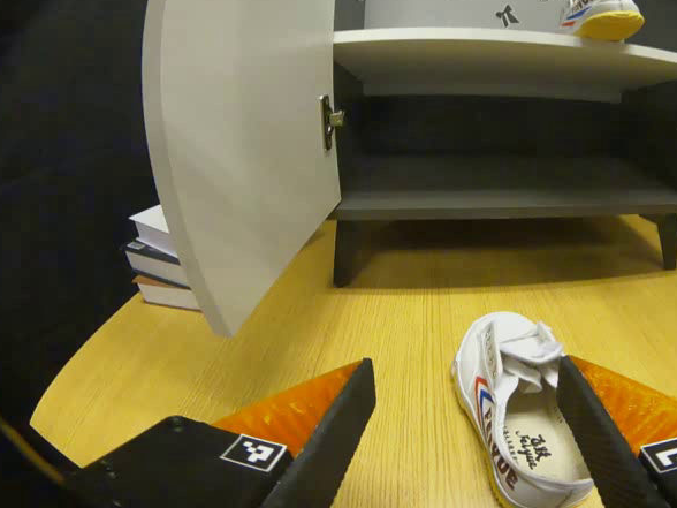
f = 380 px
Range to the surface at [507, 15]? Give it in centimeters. Estimated at 45.2 cm.
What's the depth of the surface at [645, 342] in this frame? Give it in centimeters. It's about 24.5 cm away.
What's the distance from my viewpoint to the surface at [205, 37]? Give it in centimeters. The depth is 15.9 cm.
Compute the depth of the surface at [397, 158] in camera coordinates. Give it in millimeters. Maybe 545 mm.
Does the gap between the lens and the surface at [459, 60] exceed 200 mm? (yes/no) Yes
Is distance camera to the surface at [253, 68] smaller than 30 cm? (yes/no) Yes
